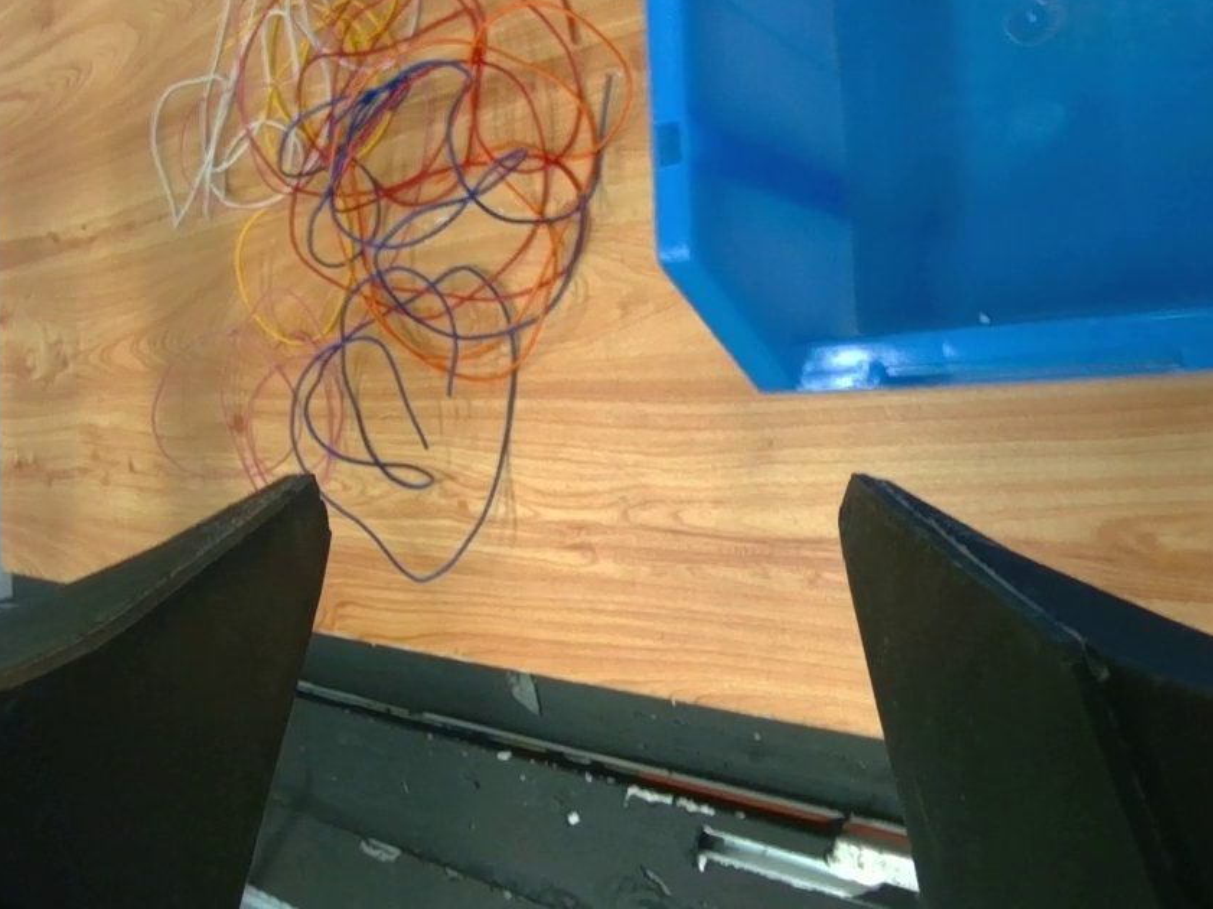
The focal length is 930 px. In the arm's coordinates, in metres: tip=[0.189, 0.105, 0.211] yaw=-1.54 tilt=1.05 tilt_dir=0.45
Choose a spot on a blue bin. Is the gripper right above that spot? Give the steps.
Blue bin: at (1034, 81)
Spot straight below the gripper: (937, 450)
Gap right in the image ≈ 0.034 m
Gap up in the image ≈ 0.116 m
Image right, in the arm's axes = (cos(yaw), sin(yaw)) = (cos(-1.54), sin(-1.54)) = (0.031, -1.000)
Image up, in the arm's axes = (-sin(yaw), cos(yaw)) = (1.000, 0.031)
Move = gap right · image right + gap up · image up = 0.034 · (0.031, -1.000) + 0.116 · (1.000, 0.031) = (0.117, -0.030) m
Goal = tip + move = (0.189, 0.105) + (0.117, -0.030) = (0.306, 0.075) m
Length of the move = √(0.117² + (-0.030)²) = 0.121 m
Lined up (within 0.02 m)? 0.121 ≥ 0.02, so no
